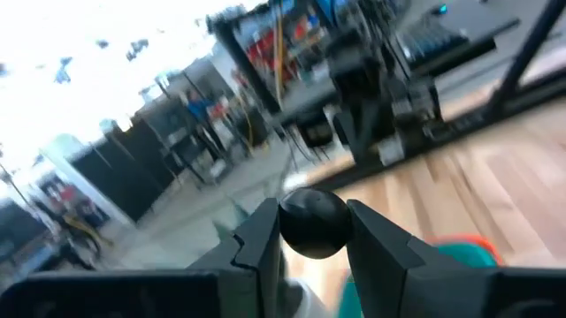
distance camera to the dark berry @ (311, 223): 9.5 centimeters
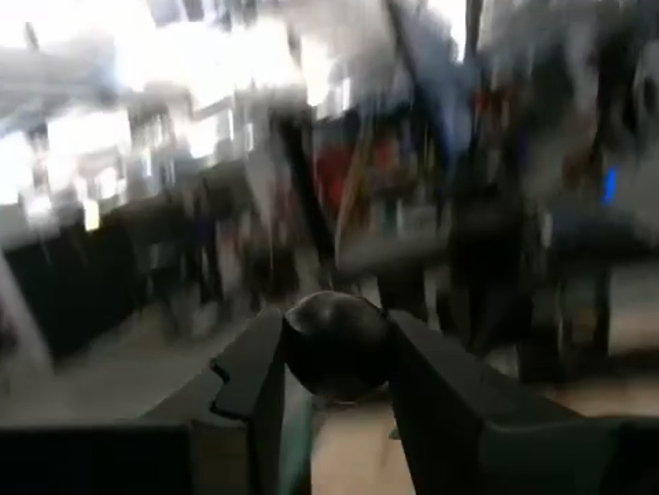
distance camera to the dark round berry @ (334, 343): 9.5 centimeters
